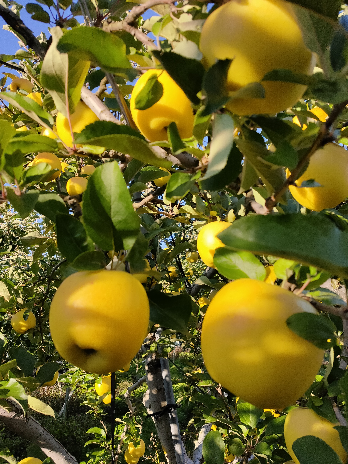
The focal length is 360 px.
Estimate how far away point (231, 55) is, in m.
0.234
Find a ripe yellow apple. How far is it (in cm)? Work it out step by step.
Location: (258, 344)
Edges: (226, 284), (291, 403)
Size in the image = sqrt((291 - 226)**2 + (403 - 284)**2) = 136 px
Real size ~ 10.2 cm
Depth = focal length * real size / size in the image = 360 * 10.2 / 136 = 27.0 cm
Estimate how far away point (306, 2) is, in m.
0.230
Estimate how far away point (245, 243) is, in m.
0.239
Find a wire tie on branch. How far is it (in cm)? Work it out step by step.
Location: (164, 411)
Edges: (146, 417), (180, 404)
Size in the image = sqrt((180 - 146)**2 + (417 - 404)**2) = 36 px
Real size ~ 10.4 cm
Depth = focal length * real size / size in the image = 360 * 10.4 / 36 = 104.0 cm
